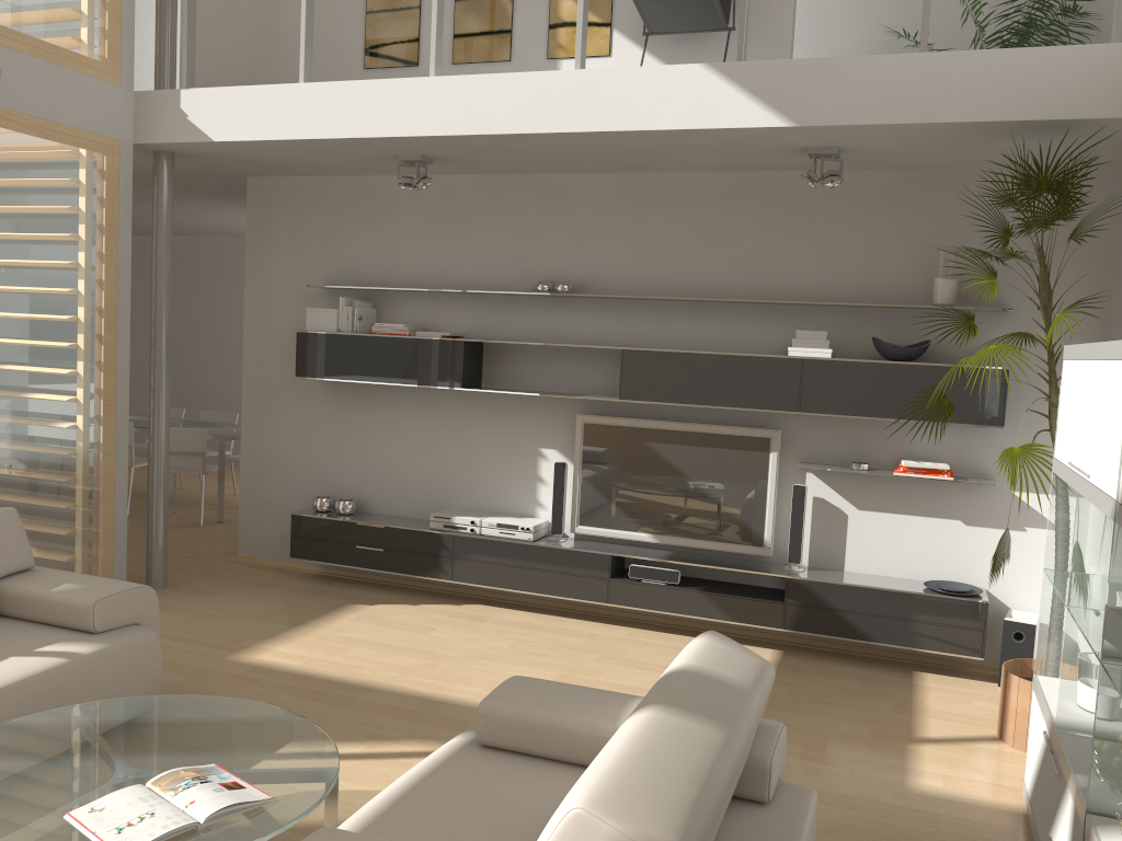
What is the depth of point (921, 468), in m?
5.21
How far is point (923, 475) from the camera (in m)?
5.21
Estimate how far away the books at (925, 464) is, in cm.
520.4
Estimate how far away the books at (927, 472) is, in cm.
521.5
